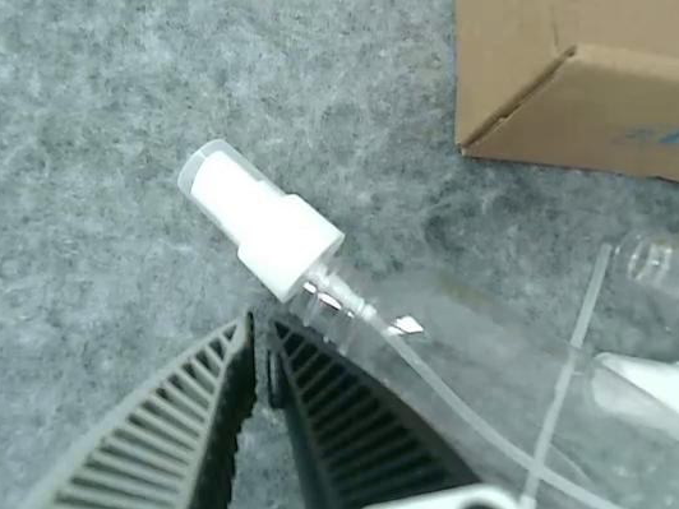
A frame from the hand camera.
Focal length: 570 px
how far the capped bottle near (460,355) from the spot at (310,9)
10.1 cm

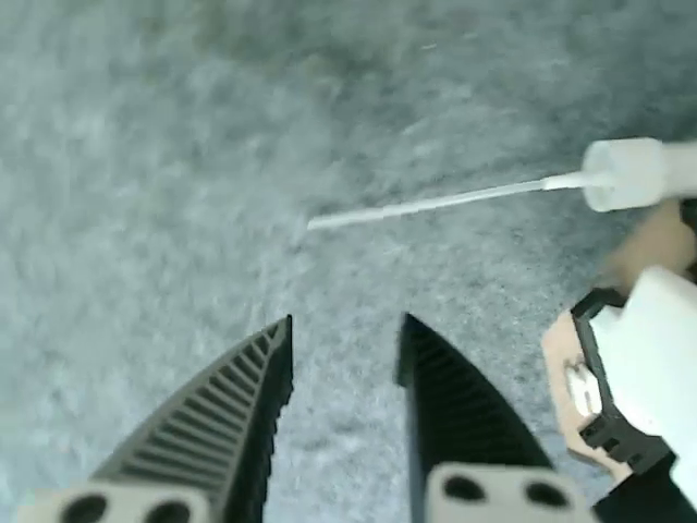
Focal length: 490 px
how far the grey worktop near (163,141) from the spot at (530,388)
17.5 cm

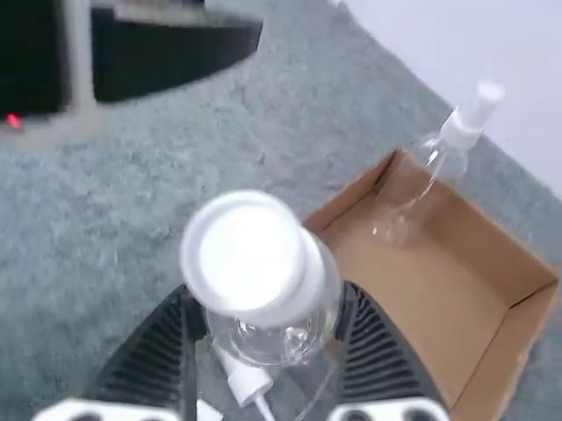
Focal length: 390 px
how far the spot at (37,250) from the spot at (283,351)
22.0 cm

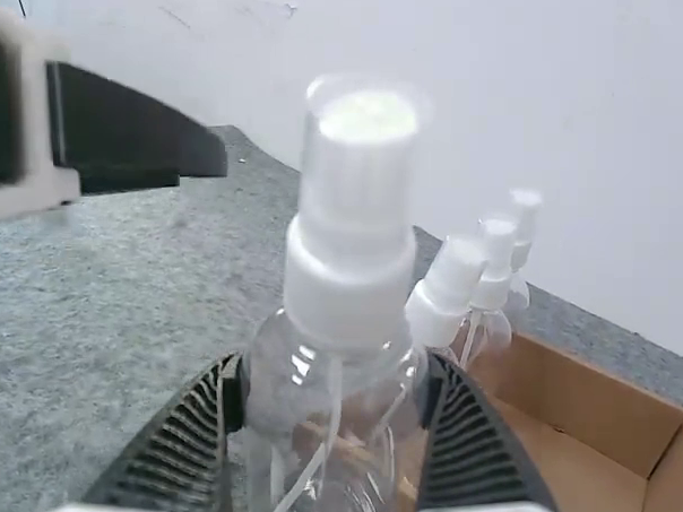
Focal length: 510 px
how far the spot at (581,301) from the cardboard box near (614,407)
17.4 cm

